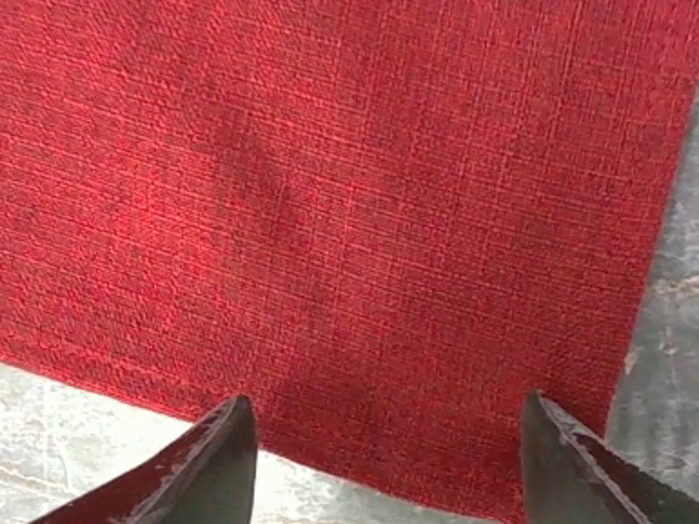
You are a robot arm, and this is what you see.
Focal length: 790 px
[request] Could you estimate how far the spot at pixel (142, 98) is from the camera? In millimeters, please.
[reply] 165
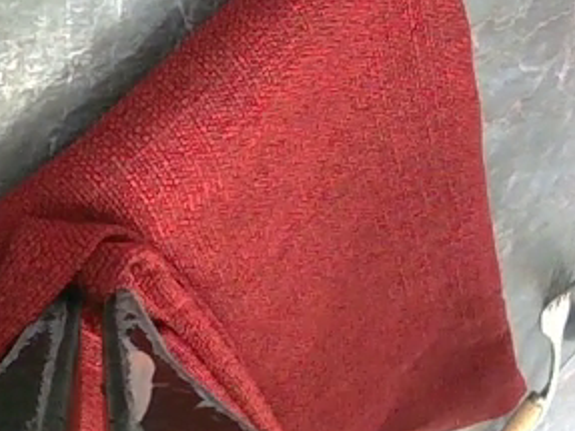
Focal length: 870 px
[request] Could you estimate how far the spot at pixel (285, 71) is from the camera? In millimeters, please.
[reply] 166
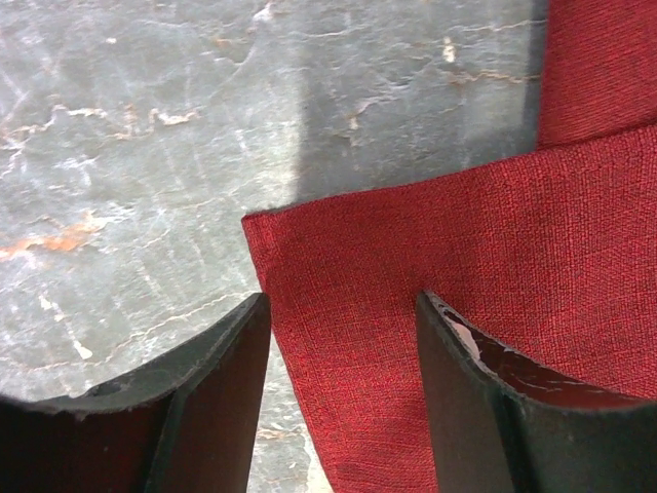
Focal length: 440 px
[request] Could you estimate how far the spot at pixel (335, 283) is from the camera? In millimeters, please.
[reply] 150
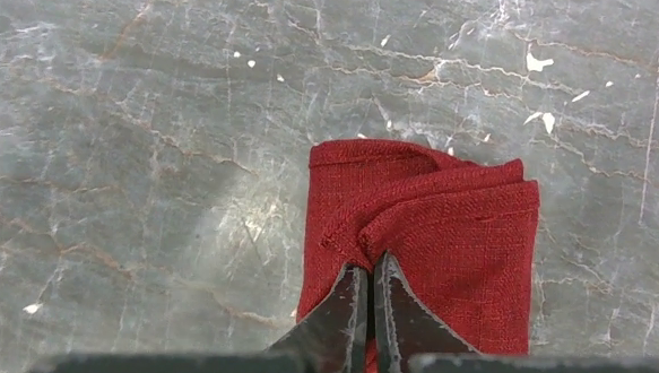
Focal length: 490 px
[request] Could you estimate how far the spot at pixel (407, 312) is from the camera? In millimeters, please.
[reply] 96
